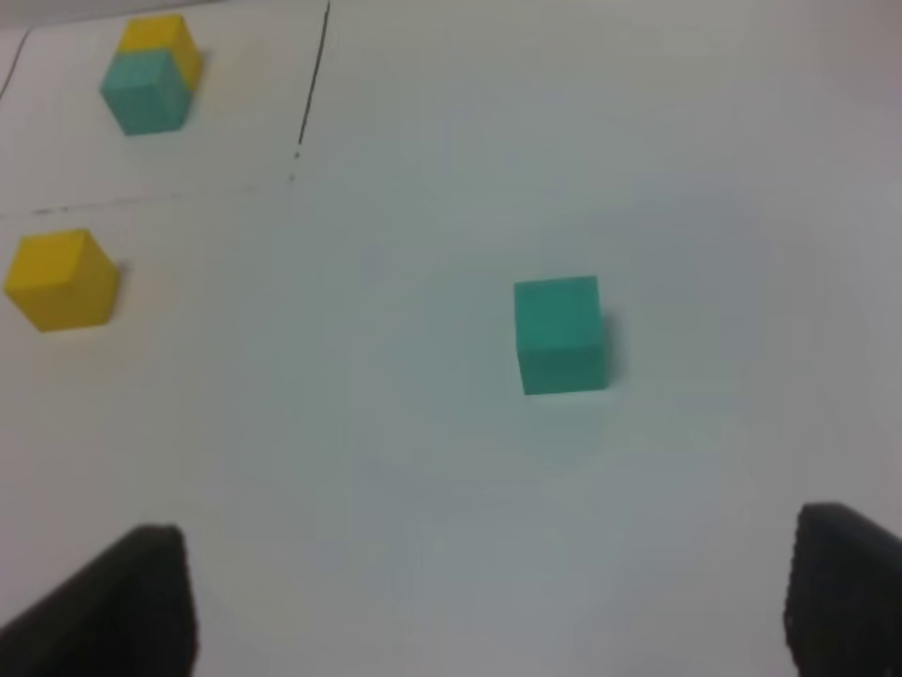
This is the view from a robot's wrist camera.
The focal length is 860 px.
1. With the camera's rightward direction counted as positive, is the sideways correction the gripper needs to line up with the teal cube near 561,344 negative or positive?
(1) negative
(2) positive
2
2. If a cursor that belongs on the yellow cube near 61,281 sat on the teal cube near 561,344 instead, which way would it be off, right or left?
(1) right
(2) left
1
